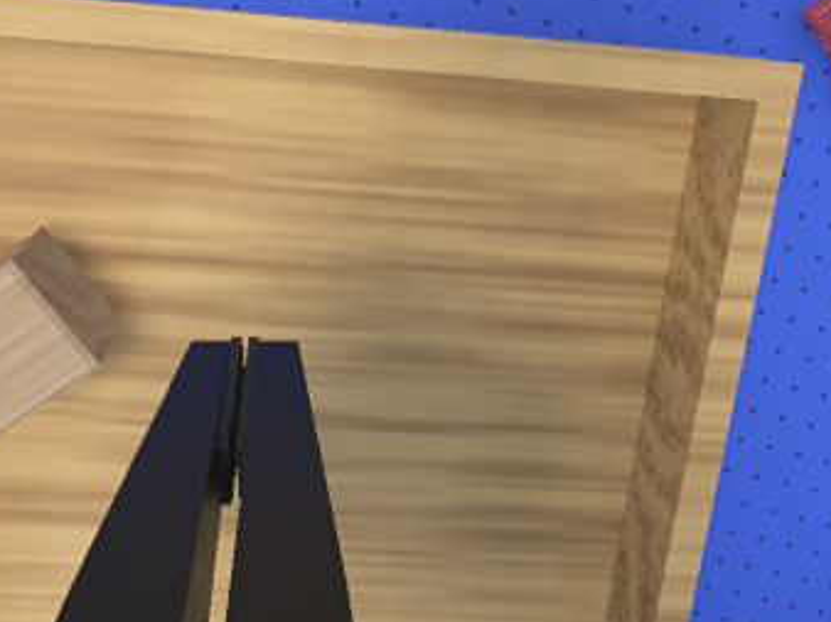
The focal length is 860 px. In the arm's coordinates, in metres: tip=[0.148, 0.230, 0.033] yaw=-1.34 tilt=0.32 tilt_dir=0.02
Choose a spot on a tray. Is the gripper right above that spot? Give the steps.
Tray: at (197, 200)
Going straight down, the gripper lands at: (255, 202)
Offset right in the image: about -0.013 m
Offset up in the image: about 0.001 m
Image right, in the arm's axes = (cos(yaw), sin(yaw)) = (cos(-1.34), sin(-1.34)) = (0.229, -0.973)
Image up, in the arm's axes = (-sin(yaw), cos(yaw)) = (0.973, 0.229)
Move = offset right * image right + offset up * image up = -0.013 * (0.229, -0.973) + 0.001 * (0.973, 0.229) = (-0.002, 0.013) m
New position = tip + move = (0.148, 0.230) + (-0.002, 0.013) = (0.146, 0.243) m
Length of the move = sqrt((-0.002)^2 + 0.013^2) = 0.013 m
Lined up (within 0.02 m)? 0.013 < 0.02, so yes
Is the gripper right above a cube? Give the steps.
Cube: at (15, 333)
Going straight down, the gripper lands at: (255, 202)
Offset right in the image: about -0.047 m
Offset up in the image: about -0.019 m
Image right, in the arm's axes = (cos(yaw), sin(yaw)) = (cos(-1.34), sin(-1.34)) = (0.229, -0.973)
Image up, in the arm's axes = (-sin(yaw), cos(yaw)) = (0.973, 0.229)
Move = offset right * image right + offset up * image up = -0.047 * (0.229, -0.973) + (-0.019) * (0.973, 0.229) = (-0.029, 0.041) m
New position = tip + move = (0.148, 0.230) + (-0.029, 0.041) = (0.119, 0.271) m
Length of the move = sqrt((-0.029)^2 + 0.041^2) = 0.050 m
Lined up (within 0.02 m)? 0.050 >= 0.02, so no
